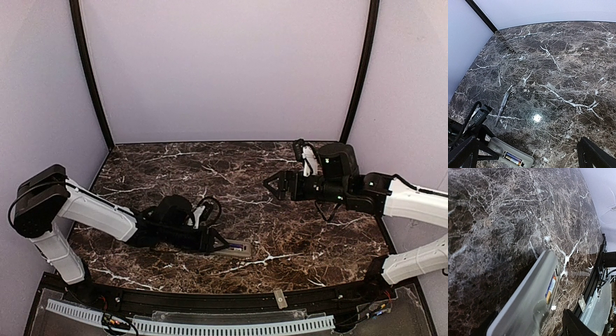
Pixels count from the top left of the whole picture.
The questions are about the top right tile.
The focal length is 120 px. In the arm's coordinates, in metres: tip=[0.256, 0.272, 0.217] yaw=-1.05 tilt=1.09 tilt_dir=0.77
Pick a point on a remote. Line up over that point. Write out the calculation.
Remote: pixel (511, 157)
Where the gripper would land: (567, 149)
Gap right in the image ≈ -0.142 m
Gap up in the image ≈ -0.017 m
Image right, in the arm's axes = (cos(yaw), sin(yaw)) = (cos(-1.05), sin(-1.05)) = (0.498, -0.867)
Image up, in the arm's axes = (-sin(yaw), cos(yaw)) = (0.867, 0.498)
Move = gap right × image right + gap up × image up = -0.142 × (0.498, -0.867) + (-0.017) × (0.867, 0.498) = (-0.085, 0.115) m
New position = tip + move = (0.256, 0.272) + (-0.085, 0.115) = (0.171, 0.387) m
Length of the move = √((-0.085)² + 0.115²) = 0.143 m
Already lined up (within 0.02 m)? 0.143 ≥ 0.02, so no
